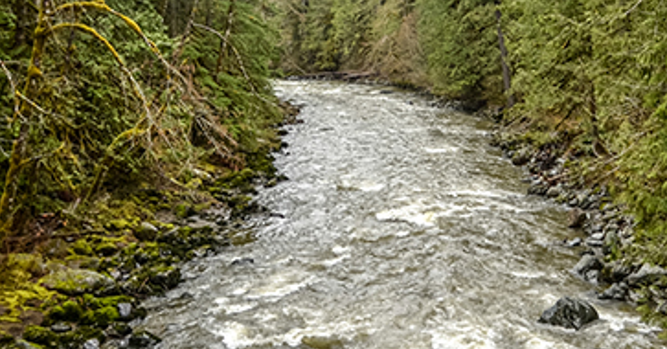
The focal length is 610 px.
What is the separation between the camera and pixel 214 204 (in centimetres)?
1549

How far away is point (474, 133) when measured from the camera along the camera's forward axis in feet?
79.6

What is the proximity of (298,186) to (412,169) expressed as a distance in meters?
3.47

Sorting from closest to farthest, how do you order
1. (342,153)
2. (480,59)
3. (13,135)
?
(13,135) → (342,153) → (480,59)

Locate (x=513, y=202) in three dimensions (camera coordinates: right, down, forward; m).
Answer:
(4.41, 0.68, 14.88)

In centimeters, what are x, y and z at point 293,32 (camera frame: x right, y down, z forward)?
(-356, -1288, 5487)

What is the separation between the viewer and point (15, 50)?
9.91m

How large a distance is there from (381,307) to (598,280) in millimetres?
3768

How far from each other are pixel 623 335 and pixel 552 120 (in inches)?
529

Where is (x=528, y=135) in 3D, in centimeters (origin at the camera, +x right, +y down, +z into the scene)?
(643, -131, 1986)

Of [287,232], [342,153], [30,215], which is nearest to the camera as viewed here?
[30,215]

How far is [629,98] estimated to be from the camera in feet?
27.9

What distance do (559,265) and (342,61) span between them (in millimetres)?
42428

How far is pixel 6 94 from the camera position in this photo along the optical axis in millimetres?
10310

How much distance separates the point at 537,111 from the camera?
64.9 feet

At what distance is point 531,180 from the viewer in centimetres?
1701

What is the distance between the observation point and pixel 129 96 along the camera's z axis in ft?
24.4

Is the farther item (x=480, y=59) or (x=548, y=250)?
(x=480, y=59)

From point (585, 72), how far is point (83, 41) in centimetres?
1023

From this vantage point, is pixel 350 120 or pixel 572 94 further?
pixel 350 120

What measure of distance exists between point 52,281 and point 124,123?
346 centimetres

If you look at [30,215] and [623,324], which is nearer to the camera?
[623,324]

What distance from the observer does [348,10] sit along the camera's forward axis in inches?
1869
